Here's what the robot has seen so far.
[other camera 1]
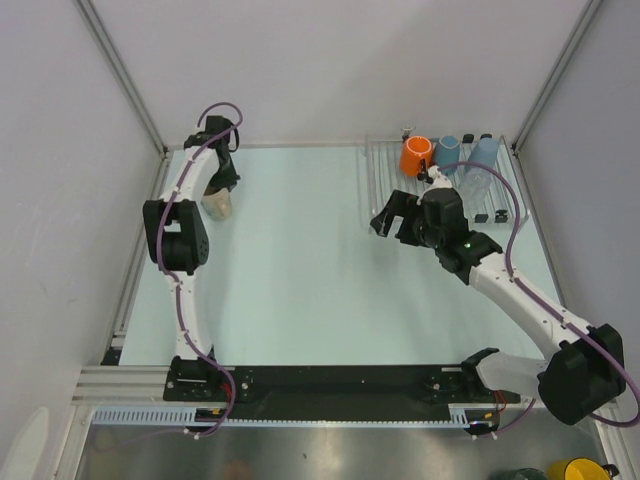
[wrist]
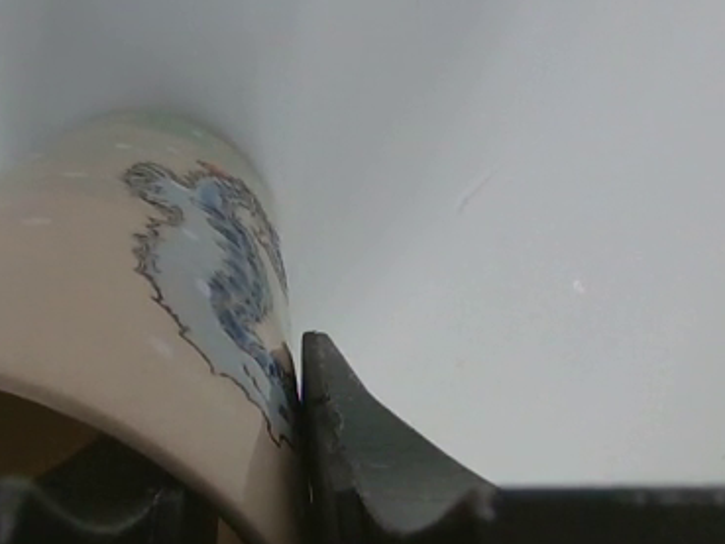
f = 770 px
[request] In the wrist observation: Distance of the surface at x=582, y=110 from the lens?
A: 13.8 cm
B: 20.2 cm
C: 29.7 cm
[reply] B: 20.2 cm
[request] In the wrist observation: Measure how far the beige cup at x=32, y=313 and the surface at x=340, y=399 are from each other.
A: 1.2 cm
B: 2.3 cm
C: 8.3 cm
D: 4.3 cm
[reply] D: 4.3 cm
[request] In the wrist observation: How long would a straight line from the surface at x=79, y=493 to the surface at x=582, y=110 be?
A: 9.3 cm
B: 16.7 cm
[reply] B: 16.7 cm
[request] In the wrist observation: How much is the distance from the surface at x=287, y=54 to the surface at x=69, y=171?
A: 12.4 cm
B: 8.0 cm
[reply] B: 8.0 cm
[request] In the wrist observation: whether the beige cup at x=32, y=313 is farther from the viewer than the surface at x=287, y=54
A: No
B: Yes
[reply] A: No
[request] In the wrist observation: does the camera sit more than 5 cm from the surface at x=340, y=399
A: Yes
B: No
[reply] A: Yes
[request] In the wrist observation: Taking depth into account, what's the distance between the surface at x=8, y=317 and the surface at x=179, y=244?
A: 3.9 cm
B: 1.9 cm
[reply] A: 3.9 cm
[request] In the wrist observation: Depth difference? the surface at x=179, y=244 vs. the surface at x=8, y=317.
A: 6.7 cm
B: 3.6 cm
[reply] B: 3.6 cm
